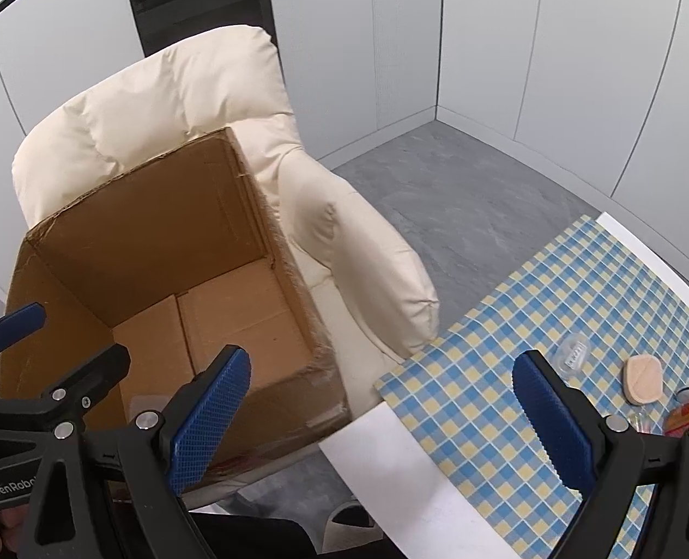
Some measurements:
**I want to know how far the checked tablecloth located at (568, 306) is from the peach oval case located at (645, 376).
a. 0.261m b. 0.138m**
b

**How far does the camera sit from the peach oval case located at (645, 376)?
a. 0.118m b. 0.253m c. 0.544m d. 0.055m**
b

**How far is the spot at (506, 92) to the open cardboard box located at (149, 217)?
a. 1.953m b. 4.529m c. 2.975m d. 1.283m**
d

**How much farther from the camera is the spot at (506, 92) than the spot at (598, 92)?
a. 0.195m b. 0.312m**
b

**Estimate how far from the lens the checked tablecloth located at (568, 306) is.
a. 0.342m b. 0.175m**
a

